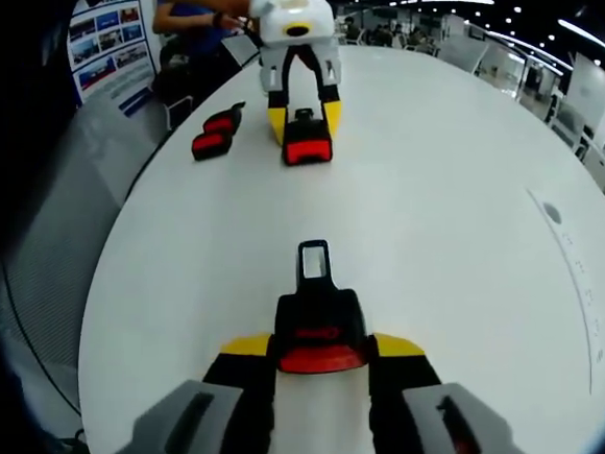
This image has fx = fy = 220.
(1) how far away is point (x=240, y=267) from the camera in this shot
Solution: roughly 6 in
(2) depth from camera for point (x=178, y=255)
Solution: roughly 7 in
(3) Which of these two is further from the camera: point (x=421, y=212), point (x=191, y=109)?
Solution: point (x=191, y=109)
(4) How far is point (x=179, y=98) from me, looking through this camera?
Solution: roughly 54 in
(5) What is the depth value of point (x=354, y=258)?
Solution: roughly 6 in
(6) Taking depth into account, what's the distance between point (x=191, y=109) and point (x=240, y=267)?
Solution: roughly 73 in
